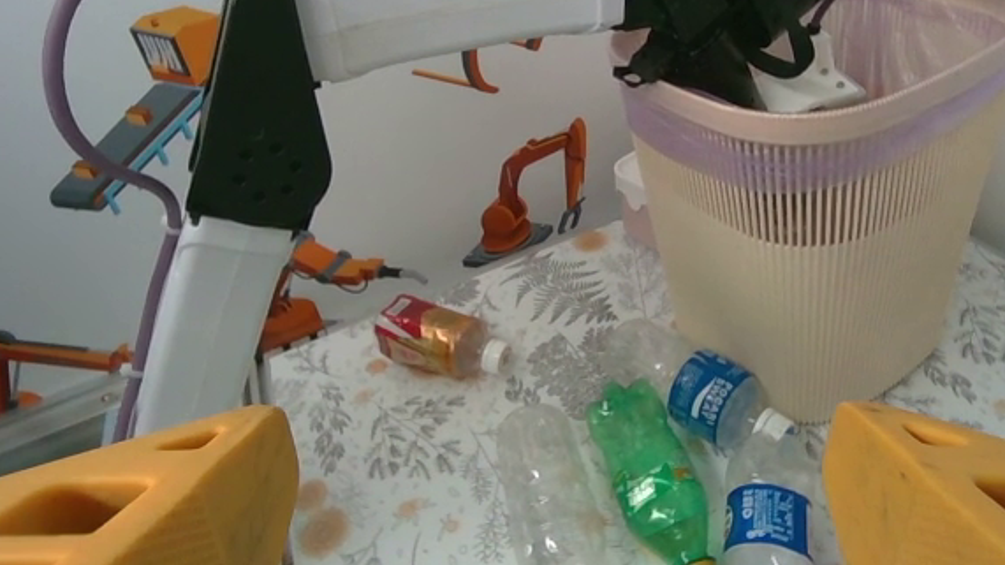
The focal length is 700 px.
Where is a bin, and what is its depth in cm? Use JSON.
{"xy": [810, 231], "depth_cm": 44.5}
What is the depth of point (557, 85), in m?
0.822
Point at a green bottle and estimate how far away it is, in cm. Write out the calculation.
Pixel: (662, 497)
Endpoints: (622, 511), (694, 477)
Size in the image = √((694 − 622)² + (511 − 477)²) = 80 px
Actual size ≈ 5.5 cm
Distance = focal length × actual size / size in the image = 700 × 5.5 / 80 = 48.1 cm
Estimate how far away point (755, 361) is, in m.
0.546
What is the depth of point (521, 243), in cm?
89.9
